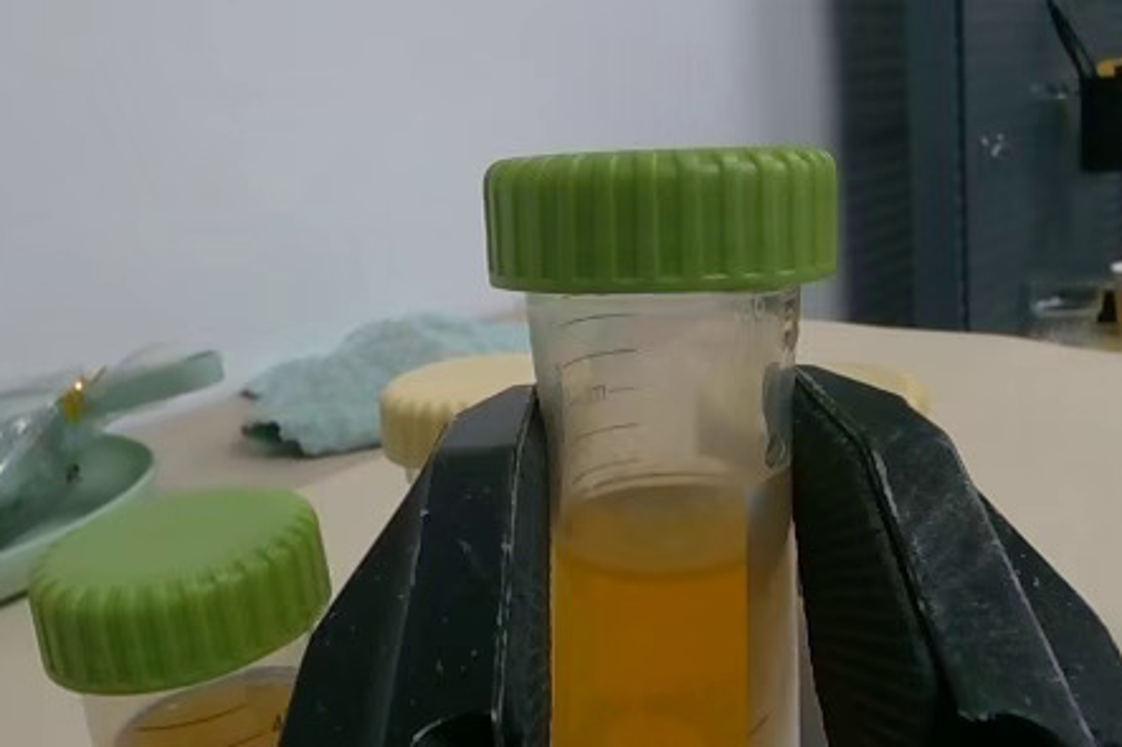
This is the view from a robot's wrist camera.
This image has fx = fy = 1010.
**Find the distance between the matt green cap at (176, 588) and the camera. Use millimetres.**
The matt green cap at (176, 588) is at a depth of 110 mm.

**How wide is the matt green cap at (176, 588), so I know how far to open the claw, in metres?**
The physical width of the matt green cap at (176, 588) comes out to 0.032 m.

